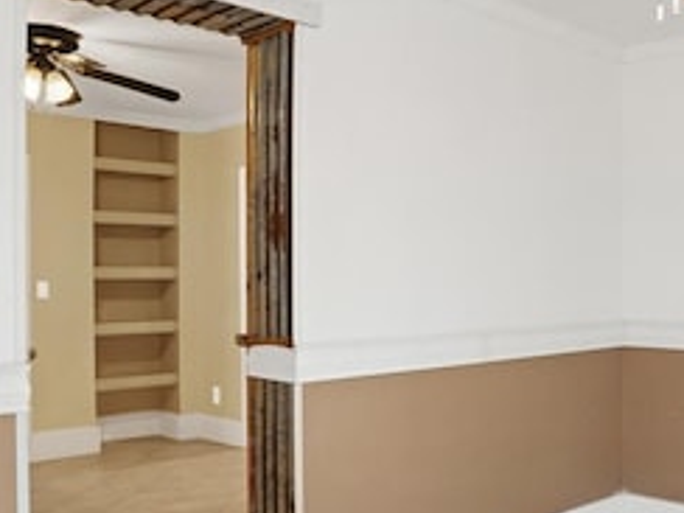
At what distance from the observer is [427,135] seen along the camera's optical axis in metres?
3.58

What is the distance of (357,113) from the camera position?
3.36m

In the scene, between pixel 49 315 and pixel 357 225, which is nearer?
pixel 357 225

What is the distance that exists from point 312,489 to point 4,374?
44.3 inches

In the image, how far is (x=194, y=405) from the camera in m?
7.08

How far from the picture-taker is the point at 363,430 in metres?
3.35

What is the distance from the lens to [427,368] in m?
3.55

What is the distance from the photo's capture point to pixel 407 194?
11.5 ft

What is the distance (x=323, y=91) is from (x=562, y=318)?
65.2 inches

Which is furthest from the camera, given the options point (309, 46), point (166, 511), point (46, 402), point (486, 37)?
point (46, 402)

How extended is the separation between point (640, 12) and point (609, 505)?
2.43 m

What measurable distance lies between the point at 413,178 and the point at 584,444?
1.67 metres

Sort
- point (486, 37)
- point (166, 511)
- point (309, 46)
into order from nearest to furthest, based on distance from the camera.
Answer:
1. point (309, 46)
2. point (486, 37)
3. point (166, 511)

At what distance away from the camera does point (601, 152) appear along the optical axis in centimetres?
434

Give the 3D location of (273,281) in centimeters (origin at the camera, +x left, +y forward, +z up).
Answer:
(22, 329, -9)

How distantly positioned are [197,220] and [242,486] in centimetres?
242

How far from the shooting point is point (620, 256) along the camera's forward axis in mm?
4422

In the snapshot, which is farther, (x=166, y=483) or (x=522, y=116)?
(x=166, y=483)

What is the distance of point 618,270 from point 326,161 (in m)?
1.91

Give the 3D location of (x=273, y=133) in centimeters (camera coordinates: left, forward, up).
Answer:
(22, 329, 44)

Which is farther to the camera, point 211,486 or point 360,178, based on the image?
point 211,486

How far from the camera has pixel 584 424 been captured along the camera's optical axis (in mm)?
4189

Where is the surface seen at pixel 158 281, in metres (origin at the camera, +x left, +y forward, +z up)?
(1.36, 7.29, -0.20)
